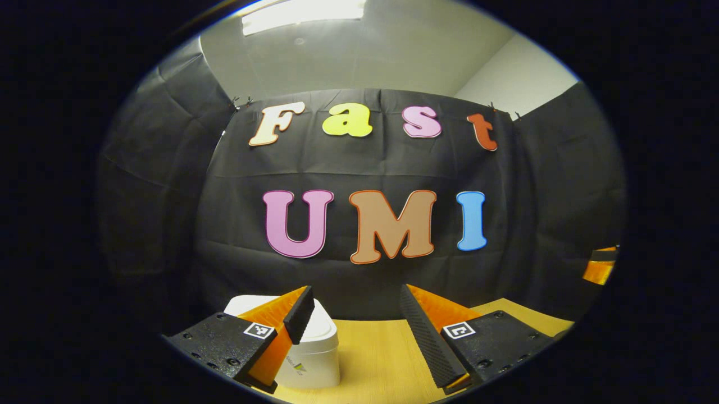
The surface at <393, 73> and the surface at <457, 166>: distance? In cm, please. Roughly 176.5 centimeters.
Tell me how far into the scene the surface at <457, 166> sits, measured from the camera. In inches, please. Roughly 25.7 inches from the viewpoint.
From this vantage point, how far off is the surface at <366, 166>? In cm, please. 67.7 centimeters or so.
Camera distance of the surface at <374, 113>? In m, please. Depth: 0.741 meters.
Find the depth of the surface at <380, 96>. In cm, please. 76.8 centimeters.
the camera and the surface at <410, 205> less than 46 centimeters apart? no
